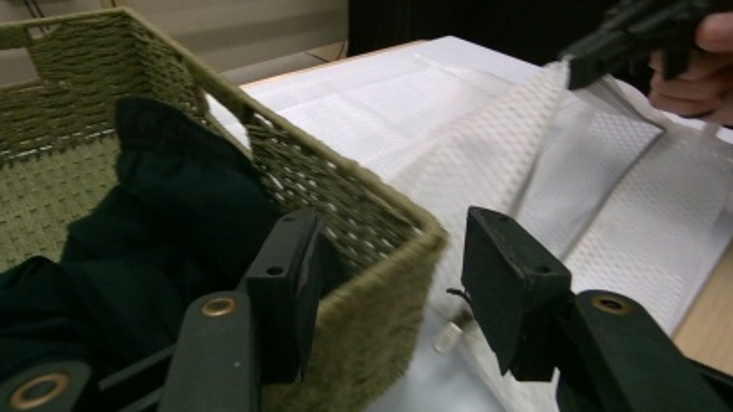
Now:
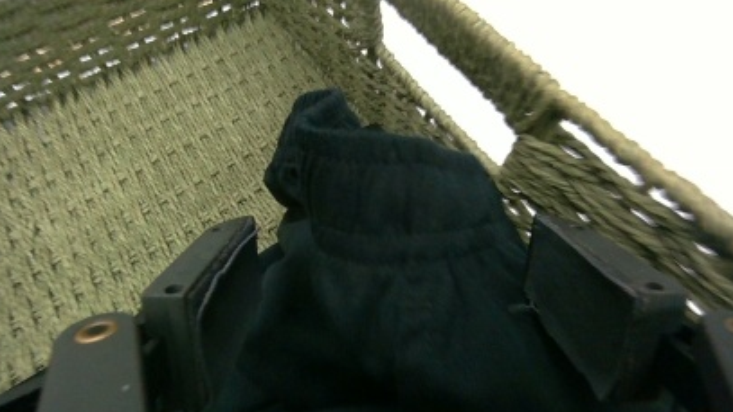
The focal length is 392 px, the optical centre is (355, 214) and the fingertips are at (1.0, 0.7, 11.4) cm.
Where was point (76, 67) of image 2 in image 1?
[16, 148]
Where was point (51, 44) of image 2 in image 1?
[1, 129]
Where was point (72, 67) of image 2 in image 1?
[13, 147]
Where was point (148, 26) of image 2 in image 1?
[77, 124]
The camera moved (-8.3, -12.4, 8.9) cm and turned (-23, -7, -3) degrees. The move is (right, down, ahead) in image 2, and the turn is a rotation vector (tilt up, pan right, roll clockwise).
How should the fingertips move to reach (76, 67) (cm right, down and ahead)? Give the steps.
Match in image 1: (16, 148)
Lens distortion: small
Without the rotation = (16, 148) rotated by (23, 7, 3) degrees = (53, -39)
Shift in y = -39 − 67 = -106 px
Pixels from centre = -39 − 214 = -253 px
Depth = (focal length × move down − pixels from centre × move ahead) ÷ shift = (392 × (-12.4) − (-253) × 8.9) ÷ (-106) = (-4860.8 − (-2251.7)) ÷ (-106) = -2609.1 ÷ (-106) = 24.6 cm
Right of the camera ≈ -17.7 cm
Down from the camera ≈ -9.3 cm
Offset = (right, down, depth) − fingertips = (-17.7, -9.3, 24.6) − (1.0, 0.7, 11.4) = (-18.7, -10.0, 13.2) cm
Would closing now pinch that exact spot? no
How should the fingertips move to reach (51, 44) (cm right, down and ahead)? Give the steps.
Match in image 1: (1, 129)
Lens distortion: small
Without the rotation = (1, 129) rotated by (23, 7, 3) degrees = (33, -63)
Shift in y = -63 − 44 = -107 px
Pixels from centre = -63 − 214 = -277 px
Depth = (focal length × move down − pixels from centre × move ahead) ÷ shift = (392 × (-12.4) − (-277) × 8.9) ÷ (-107) = (-4860.8 − (-2465.3)) ÷ (-107) = -2395.5 ÷ (-107) = 22.4 cm
Right of the camera ≈ -17.6 cm
Down from the camera ≈ -9.8 cm
Offset = (right, down, depth) − fingertips = (-17.6, -9.8, 22.4) − (1.0, 0.7, 11.4) = (-18.6, -10.5, 11.0) cm
Would closing now pinch that exact spot? no
